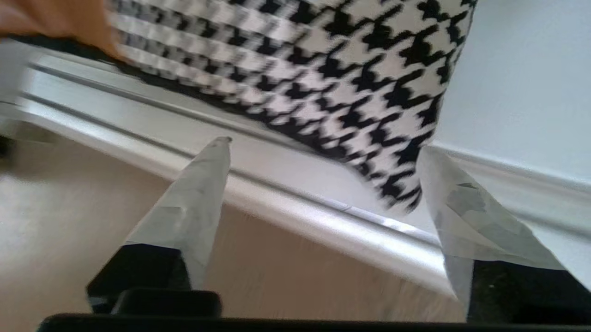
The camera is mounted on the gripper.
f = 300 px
How far is the surface at (180, 82) from me, looking through this camera?
1) 20.9 centimetres
2) 30.2 centimetres
3) 10.0 centimetres
4) 14.4 centimetres
1
What is the depth value of the surface at (120, 140)?
1) 64.4 centimetres
2) 33.3 centimetres
2
depth of the surface at (20, 116)
1) 39.5 centimetres
2) 21.0 centimetres
1
Is the camera closer to the surface at (64, 92) than to the surface at (545, 168)?
1) No
2) Yes
1
Which is closer to where the photo was taken from, the surface at (473, 109) or the surface at (92, 176)?
1) the surface at (473, 109)
2) the surface at (92, 176)
1
